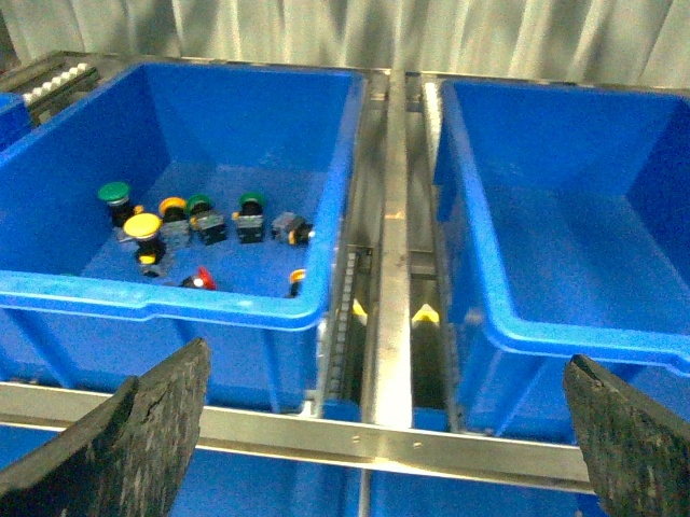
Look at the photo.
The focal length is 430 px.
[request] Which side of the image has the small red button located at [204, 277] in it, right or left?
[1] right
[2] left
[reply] [2]
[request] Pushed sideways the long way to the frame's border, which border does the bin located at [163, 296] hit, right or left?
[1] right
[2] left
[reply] [1]
